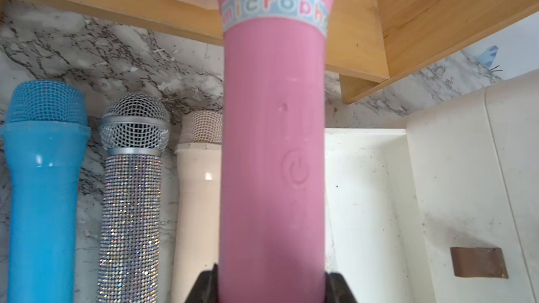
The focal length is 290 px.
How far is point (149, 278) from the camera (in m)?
0.20
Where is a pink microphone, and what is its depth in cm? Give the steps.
Position in the image: (273, 130)
Edges: (223, 118), (324, 118)
Size in pixels = 324 - 223 = 101 px
Physical size ≈ 2.9 cm
Depth = focal length * physical size / size in pixels = 290 * 2.9 / 101 = 8.3 cm
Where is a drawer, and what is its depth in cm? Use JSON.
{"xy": [362, 216], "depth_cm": 34.2}
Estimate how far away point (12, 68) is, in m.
0.22
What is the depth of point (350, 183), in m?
0.35
